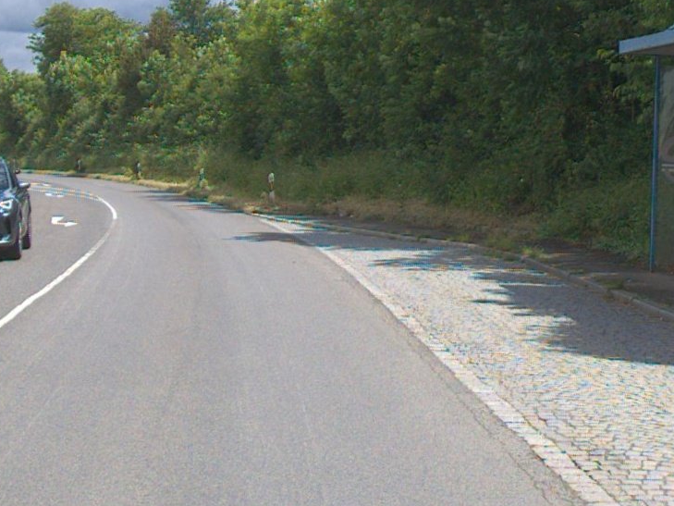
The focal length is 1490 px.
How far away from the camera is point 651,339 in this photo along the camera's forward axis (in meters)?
13.3

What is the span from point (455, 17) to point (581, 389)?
20.6 metres

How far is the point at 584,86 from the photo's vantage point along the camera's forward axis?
2827 cm

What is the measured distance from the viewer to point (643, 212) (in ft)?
78.1

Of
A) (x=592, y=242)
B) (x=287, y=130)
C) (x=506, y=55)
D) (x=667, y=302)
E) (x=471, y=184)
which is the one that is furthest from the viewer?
(x=287, y=130)

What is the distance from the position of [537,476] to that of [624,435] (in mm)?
1285

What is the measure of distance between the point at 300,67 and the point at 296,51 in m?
1.76

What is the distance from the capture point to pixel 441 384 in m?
10.3

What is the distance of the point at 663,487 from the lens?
23.5 feet

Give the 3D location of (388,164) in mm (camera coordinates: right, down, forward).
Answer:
(1409, -2294, 40434)

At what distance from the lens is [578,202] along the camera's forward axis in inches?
1031

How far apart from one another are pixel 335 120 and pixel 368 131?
3869 millimetres

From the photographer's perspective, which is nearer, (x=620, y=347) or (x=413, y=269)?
(x=620, y=347)

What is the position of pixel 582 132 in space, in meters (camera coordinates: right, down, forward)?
(4.78, -2.23, 28.87)

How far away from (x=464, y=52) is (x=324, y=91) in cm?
1803

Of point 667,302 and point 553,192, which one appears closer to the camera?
point 667,302

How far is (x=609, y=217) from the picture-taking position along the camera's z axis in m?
25.3

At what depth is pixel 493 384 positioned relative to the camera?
34.2 ft

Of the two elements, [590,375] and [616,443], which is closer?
[616,443]

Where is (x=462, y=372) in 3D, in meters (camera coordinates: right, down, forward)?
(0.92, 0.83, 10.94)

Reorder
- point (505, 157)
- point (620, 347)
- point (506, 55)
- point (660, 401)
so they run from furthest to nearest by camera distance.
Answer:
1. point (505, 157)
2. point (506, 55)
3. point (620, 347)
4. point (660, 401)

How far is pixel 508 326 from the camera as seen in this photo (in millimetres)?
13900

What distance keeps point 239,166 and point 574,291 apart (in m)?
43.0
